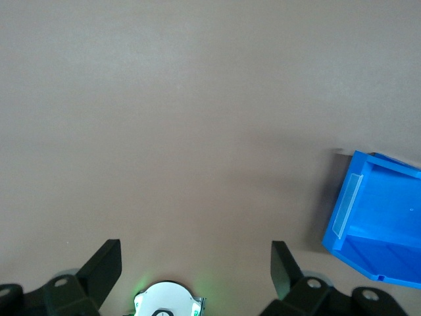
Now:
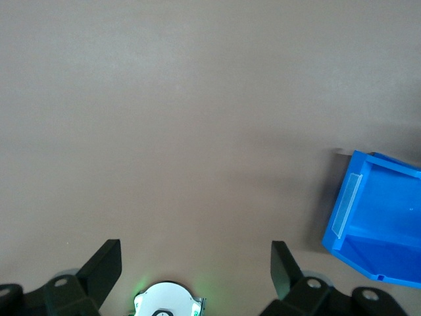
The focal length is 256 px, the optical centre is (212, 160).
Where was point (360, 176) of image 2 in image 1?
[361, 176]
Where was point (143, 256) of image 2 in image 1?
[143, 256]
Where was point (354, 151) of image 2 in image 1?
[355, 151]
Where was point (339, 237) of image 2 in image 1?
[339, 237]
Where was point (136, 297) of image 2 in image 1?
[136, 296]
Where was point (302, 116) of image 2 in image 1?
[303, 116]
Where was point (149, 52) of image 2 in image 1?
[150, 51]
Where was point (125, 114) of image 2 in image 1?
[126, 114]
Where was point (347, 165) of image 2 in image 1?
[348, 165]
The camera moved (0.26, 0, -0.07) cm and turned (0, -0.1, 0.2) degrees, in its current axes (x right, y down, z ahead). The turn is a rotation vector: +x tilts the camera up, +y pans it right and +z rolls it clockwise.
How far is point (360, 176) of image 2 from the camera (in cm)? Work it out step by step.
Same point in image 1: (361, 176)
Lens distortion: small
With the camera's turn undone = (361, 176) rotated by (0, 0.1, -0.2) degrees = (362, 175)
Shift in x = 362 - 360 = 2 px, too small to triangulate
Depth: about 54.0 cm
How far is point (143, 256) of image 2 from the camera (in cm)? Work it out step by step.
Same point in image 1: (143, 256)
Lens distortion: small
With the camera's turn undone = (143, 256) rotated by (0, 0.1, -0.2) degrees = (144, 256)
Shift in x = 144 - 143 = 1 px, too small to triangulate
Depth: about 68.5 cm
